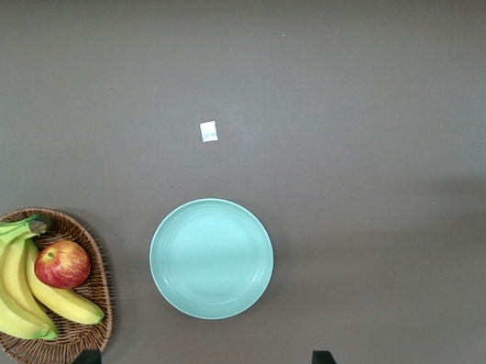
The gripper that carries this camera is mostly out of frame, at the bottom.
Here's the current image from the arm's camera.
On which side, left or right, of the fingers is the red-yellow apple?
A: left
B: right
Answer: A
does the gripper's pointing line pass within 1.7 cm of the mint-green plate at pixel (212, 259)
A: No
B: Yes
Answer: A
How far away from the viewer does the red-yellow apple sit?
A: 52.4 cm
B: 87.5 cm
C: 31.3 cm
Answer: A
